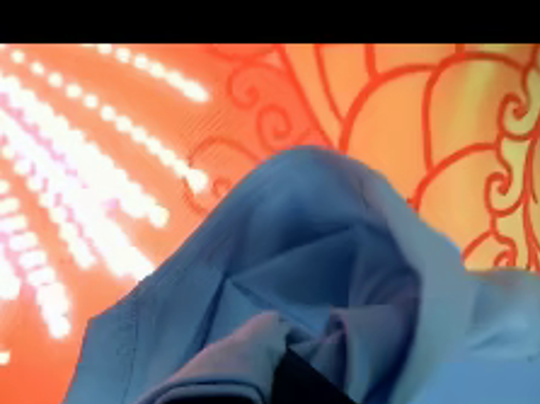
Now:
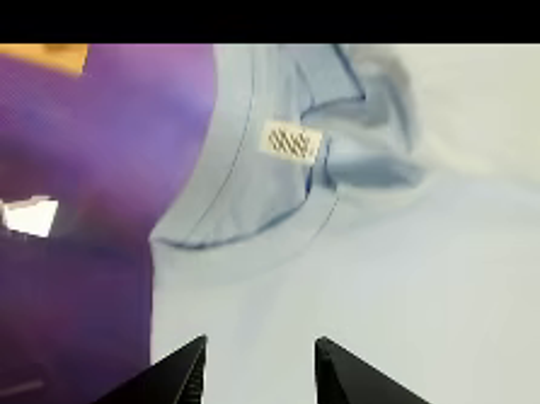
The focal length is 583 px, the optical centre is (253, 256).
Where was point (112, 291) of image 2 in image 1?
out of view
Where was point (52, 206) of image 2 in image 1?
out of view
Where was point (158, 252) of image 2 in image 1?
out of view
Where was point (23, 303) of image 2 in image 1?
out of view
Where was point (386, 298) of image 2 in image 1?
out of view
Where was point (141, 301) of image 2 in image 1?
out of view
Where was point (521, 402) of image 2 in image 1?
out of view
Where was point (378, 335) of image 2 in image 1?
out of view
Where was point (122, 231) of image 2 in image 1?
out of view
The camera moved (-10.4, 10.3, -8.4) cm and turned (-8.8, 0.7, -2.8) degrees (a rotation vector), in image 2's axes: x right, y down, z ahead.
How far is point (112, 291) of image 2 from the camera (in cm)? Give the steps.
In image 1: out of view, so can't triangulate
Depth by eye ≈ 33.5 cm
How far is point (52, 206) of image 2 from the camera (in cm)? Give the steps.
In image 1: out of view, so can't triangulate
Depth by eye ≈ 30.9 cm
